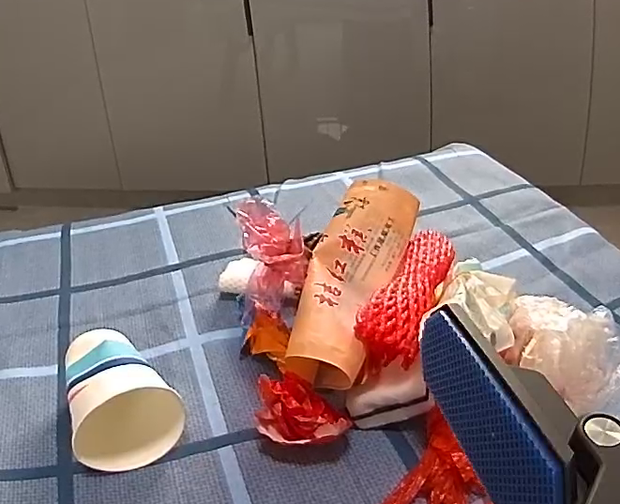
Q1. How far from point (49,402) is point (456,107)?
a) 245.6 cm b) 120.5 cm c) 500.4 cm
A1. b

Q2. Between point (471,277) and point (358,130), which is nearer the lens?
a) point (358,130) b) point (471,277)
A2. b

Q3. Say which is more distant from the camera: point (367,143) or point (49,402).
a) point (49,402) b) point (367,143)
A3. b

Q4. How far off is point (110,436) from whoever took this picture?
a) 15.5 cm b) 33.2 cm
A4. b

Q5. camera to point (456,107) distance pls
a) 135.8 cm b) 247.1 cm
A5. a

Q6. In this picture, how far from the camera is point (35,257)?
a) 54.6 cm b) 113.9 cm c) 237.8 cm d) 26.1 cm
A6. a

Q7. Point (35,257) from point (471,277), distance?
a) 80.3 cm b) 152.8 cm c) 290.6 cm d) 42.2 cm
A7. d

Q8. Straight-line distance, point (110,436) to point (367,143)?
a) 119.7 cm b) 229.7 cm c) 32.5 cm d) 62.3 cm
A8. a

